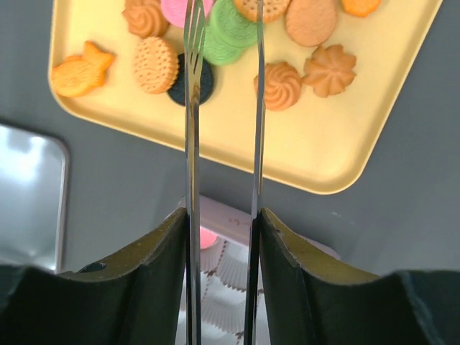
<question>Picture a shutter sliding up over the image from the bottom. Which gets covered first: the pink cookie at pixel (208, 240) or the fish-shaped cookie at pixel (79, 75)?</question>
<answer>The pink cookie.</answer>
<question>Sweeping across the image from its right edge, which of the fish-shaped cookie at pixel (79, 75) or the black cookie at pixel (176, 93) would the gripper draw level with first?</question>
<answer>The black cookie.</answer>
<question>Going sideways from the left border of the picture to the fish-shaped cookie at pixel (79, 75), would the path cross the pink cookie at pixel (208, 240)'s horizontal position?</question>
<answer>No.</answer>
